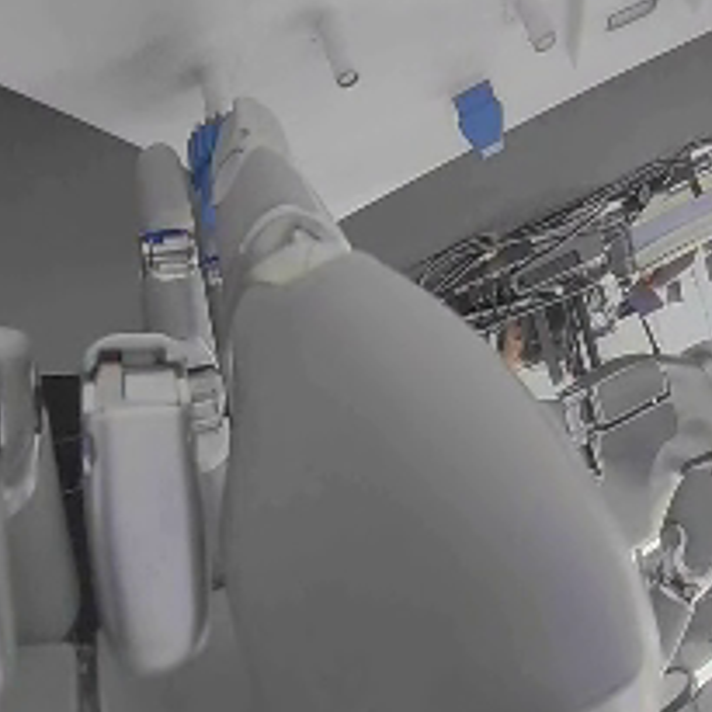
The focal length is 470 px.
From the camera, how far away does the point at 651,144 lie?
0.396m

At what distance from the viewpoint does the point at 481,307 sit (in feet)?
2.198

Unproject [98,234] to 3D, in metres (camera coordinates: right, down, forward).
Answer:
(-0.126, -0.046, 0.204)

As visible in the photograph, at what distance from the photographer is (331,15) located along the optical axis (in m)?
0.128

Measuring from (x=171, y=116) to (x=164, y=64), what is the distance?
2.5 cm

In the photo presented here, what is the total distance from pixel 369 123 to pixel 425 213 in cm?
17.1

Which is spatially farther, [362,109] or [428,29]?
[362,109]

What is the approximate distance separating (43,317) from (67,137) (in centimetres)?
17.9

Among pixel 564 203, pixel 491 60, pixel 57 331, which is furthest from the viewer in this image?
pixel 564 203

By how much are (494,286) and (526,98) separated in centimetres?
43.5

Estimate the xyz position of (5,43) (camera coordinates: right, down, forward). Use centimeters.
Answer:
(-9.0, -6.2, 8.7)

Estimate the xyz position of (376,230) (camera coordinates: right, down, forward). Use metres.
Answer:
(0.016, -0.076, 0.350)

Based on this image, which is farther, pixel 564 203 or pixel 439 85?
pixel 564 203

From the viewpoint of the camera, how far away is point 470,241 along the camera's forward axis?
507 millimetres

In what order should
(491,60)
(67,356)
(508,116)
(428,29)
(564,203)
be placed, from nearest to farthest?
(428,29), (491,60), (508,116), (67,356), (564,203)

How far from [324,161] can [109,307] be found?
0.606ft

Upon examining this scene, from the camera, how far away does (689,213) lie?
71.3 centimetres

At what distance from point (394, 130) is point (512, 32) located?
0.222 feet

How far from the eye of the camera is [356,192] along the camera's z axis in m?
0.265

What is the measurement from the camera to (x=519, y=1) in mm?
145

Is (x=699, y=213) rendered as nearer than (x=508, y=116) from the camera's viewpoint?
No

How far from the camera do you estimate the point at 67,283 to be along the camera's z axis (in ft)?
0.782

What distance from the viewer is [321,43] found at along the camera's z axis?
0.138 meters
